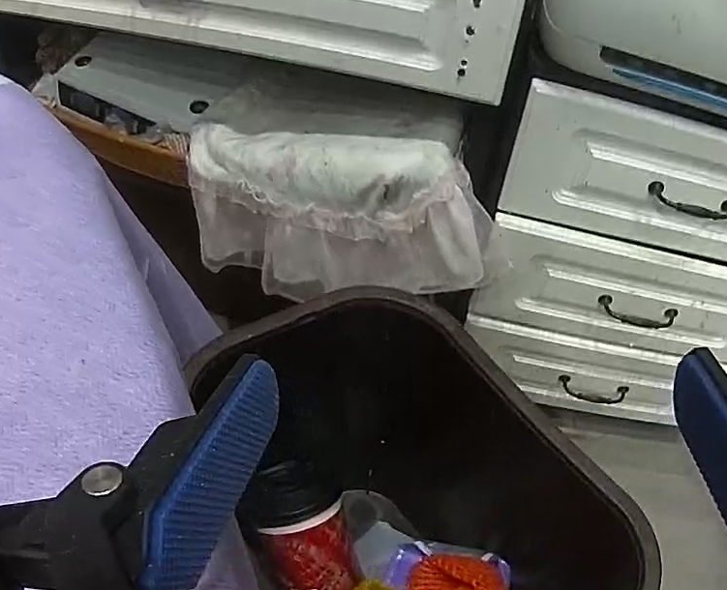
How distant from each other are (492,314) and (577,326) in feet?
0.383

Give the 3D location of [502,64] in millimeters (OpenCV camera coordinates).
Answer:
(134, -226, 540)

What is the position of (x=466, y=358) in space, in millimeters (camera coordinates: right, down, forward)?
(68, 43, 397)

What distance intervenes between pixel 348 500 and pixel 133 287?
48.3 cm

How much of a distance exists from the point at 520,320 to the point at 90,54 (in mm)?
771

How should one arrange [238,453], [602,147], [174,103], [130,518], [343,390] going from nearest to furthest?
1. [130,518]
2. [238,453]
3. [343,390]
4. [602,147]
5. [174,103]

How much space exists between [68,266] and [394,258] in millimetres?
534

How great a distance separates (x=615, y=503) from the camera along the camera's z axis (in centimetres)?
31.8

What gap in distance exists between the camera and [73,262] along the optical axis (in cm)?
19.7

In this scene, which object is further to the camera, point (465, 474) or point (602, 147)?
point (602, 147)

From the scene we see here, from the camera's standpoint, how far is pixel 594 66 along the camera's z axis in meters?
0.512

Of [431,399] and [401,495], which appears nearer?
[431,399]

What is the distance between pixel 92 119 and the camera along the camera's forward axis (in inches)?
31.76

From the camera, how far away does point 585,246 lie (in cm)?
66.5

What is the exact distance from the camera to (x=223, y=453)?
9.5cm

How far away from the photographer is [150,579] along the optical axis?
6.8 cm

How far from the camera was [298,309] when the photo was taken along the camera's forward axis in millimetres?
409

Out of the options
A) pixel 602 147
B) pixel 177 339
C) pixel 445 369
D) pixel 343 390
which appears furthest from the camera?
pixel 602 147

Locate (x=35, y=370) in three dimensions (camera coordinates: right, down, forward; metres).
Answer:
(-0.104, 0.027, 0.167)

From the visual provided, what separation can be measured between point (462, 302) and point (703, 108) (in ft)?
1.314

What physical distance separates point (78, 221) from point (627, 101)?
528 millimetres

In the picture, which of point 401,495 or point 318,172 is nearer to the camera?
point 401,495

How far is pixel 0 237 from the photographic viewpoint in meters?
0.201
